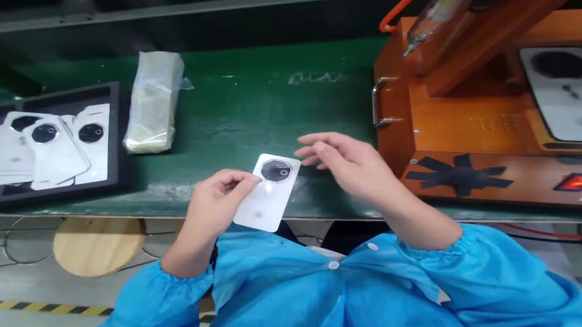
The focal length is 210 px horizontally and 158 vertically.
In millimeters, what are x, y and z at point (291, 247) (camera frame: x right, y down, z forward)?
(0, 221, 391)

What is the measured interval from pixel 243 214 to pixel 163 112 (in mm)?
280

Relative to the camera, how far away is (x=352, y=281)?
0.28 m

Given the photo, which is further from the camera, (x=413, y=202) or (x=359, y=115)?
(x=359, y=115)

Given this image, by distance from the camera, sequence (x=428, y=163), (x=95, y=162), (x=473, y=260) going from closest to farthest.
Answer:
(x=473, y=260) → (x=428, y=163) → (x=95, y=162)

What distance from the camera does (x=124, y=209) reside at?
1.028 feet

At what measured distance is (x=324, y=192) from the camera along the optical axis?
1.177ft

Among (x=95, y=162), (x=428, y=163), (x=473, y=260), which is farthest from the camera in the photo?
(x=95, y=162)

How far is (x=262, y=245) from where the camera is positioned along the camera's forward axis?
0.42 meters

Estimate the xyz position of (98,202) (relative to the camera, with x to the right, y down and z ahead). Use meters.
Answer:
(-0.352, 0.093, 0.320)

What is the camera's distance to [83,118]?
0.35 metres

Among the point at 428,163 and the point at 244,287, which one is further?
the point at 244,287

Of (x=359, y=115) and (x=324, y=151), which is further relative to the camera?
(x=359, y=115)

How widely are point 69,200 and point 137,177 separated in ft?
0.47

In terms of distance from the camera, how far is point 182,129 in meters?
0.39

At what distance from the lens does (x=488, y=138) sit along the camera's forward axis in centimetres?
27.8

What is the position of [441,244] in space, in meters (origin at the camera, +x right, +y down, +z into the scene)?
(0.156, 0.114, 0.230)

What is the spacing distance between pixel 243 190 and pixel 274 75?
353 mm

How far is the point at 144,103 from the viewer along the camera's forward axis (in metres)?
0.35

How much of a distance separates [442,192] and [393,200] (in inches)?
4.61

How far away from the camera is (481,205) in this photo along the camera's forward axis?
359mm

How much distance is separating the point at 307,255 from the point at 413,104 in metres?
0.35

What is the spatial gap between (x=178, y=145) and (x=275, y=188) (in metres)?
0.22
